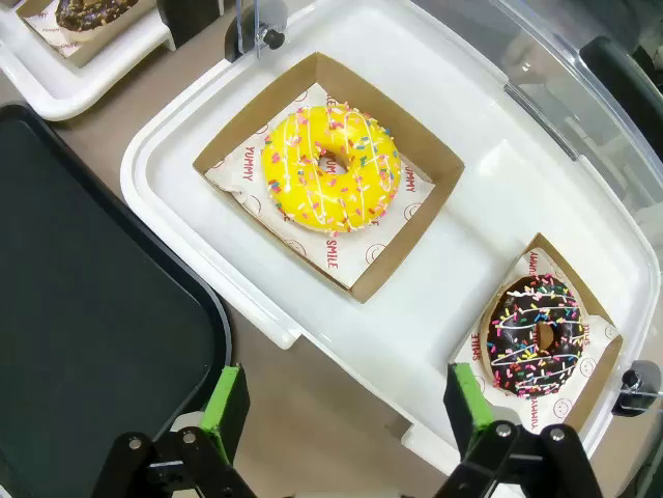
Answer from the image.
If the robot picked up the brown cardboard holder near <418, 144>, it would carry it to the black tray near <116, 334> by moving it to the left in the frame.
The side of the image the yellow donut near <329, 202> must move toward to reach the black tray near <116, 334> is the left.
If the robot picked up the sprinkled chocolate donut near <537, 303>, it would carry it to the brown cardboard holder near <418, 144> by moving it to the left in the frame.
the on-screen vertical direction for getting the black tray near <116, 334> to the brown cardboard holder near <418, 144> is up
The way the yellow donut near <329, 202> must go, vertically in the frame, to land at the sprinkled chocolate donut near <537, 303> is down.
